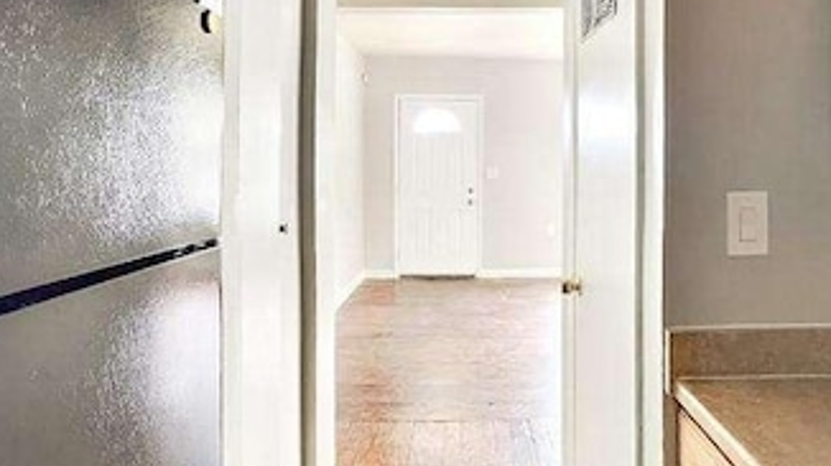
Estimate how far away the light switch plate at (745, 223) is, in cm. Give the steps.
Opposite edges: (747, 190), (747, 257)
Real span ≈ 12.3 cm
Span in the image = 257 - 190 = 67 px
Focal length ≈ 830 px
Distance = focal length × real span / span in the image = 830 × 12.3 / 67 = 152.4 cm
